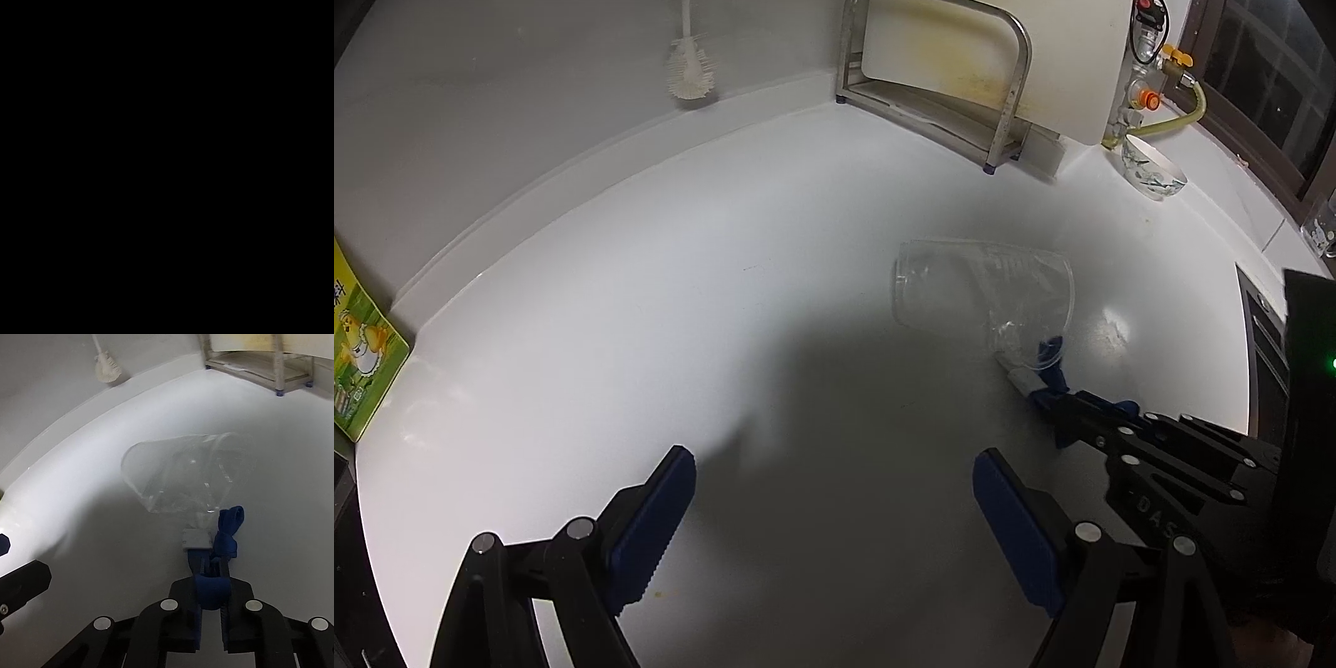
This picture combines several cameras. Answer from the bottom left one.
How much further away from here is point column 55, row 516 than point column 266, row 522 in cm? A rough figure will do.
10 centimetres
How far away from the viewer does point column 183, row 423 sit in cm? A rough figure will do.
26 centimetres
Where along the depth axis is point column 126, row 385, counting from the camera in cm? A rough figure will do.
37 centimetres
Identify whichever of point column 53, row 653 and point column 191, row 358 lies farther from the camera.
Point column 191, row 358
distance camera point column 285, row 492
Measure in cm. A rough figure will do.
15 centimetres
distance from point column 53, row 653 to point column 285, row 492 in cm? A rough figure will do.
25 centimetres
